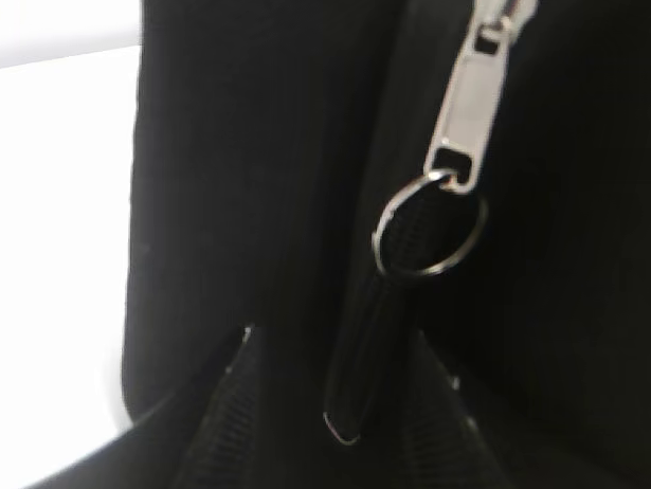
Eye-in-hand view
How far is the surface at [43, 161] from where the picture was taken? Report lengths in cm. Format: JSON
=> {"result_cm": 30.2}
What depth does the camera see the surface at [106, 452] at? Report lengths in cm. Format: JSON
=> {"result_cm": 7.1}
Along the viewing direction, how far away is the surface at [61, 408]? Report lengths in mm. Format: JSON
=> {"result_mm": 195}
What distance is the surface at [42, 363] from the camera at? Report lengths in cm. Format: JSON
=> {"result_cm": 20.8}
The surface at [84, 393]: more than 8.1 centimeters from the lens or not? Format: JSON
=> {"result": true}
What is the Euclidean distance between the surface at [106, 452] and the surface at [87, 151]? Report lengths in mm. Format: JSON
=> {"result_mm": 281}
